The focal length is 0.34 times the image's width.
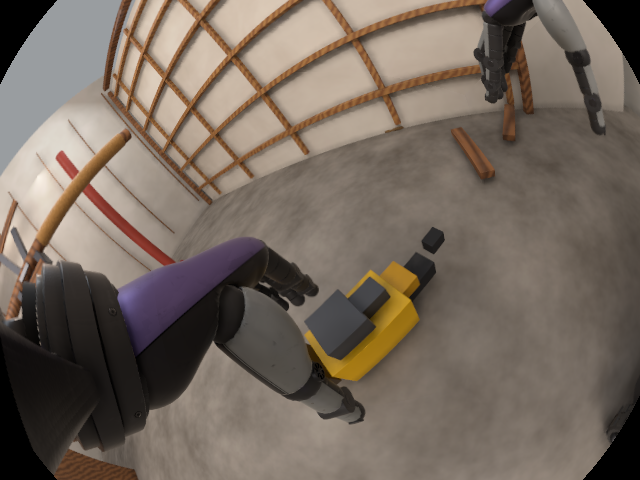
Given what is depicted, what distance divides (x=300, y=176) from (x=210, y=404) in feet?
4.55

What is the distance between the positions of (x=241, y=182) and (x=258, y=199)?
698 mm

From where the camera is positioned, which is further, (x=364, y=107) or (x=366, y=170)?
(x=364, y=107)

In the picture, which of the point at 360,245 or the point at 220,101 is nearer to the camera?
the point at 360,245

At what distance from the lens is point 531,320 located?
0.29 m

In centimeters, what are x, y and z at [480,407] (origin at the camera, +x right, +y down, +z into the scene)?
(32.8, 34.2, 25.2)

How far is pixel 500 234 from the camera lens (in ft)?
1.49

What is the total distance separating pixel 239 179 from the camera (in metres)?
2.07

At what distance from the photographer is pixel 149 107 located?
57.86 inches

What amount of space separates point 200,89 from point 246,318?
1814 mm

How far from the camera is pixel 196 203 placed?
8.313 feet

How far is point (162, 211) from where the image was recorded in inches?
84.56

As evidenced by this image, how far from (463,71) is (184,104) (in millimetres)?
2094

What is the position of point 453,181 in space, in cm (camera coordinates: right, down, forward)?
(49.2, -21.5, 66.4)

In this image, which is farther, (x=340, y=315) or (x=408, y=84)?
(x=408, y=84)

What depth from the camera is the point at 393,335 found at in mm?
418

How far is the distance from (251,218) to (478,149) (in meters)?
1.36

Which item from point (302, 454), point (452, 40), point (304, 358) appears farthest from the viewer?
point (452, 40)

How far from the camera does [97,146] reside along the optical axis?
135.9 centimetres

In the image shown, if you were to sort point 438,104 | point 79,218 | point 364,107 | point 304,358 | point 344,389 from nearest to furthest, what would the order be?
point 304,358
point 344,389
point 438,104
point 364,107
point 79,218

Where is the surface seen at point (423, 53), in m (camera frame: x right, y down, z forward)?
(0.518, -0.933, 0.693)

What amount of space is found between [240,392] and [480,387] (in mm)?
717

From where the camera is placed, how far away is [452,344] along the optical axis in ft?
1.25
